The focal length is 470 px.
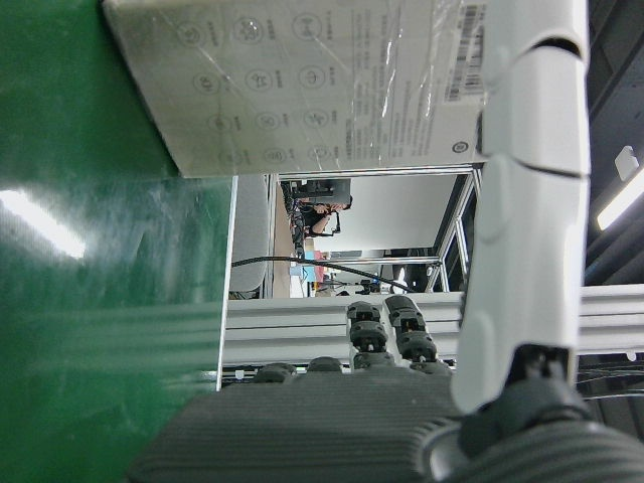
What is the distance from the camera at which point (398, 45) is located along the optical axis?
15.8cm

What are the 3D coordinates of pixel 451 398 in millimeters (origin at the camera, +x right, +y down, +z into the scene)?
(23, 28, 85)

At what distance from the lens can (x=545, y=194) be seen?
67mm

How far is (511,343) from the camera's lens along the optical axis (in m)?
0.064

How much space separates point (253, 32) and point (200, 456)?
0.132 meters

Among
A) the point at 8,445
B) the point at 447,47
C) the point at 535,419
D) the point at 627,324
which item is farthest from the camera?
the point at 627,324

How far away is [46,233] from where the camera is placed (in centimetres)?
12.7

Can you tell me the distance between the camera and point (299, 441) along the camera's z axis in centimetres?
7.9

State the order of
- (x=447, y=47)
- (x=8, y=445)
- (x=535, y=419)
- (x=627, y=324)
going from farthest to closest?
(x=627, y=324) > (x=447, y=47) > (x=8, y=445) > (x=535, y=419)

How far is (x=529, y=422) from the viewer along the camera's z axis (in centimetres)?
6.2

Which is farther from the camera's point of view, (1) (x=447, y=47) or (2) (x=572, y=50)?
(1) (x=447, y=47)

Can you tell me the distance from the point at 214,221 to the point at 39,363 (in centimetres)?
18.8

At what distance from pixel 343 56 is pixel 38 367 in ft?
0.442

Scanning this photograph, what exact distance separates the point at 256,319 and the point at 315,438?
383mm

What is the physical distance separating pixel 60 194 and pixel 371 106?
11.4cm

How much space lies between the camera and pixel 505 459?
63 millimetres

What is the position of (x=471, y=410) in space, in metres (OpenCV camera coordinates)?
(0.022, 0.025, 0.069)

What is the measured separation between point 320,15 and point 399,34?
0.027 m

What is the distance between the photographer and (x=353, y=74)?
170mm

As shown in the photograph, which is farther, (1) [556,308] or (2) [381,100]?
(2) [381,100]

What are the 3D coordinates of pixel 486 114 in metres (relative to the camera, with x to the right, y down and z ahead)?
(0.027, -0.022, 0.077)

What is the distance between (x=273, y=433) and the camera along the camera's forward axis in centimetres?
8.1

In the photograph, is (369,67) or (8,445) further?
(369,67)
